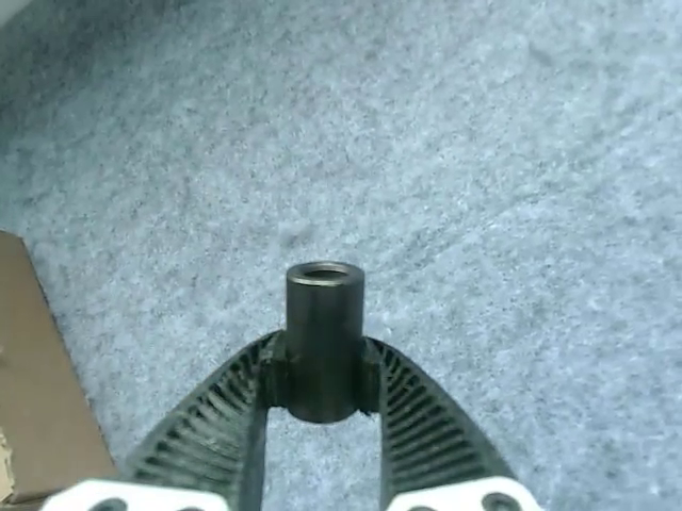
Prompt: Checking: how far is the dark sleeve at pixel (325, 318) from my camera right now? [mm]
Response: 109 mm

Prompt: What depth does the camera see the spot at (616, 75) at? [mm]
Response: 186 mm

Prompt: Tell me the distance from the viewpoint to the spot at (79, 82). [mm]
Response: 283 mm

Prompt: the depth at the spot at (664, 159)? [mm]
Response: 173 mm

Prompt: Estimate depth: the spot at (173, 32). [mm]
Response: 269 mm

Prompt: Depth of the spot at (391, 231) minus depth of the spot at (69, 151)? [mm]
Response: -73 mm

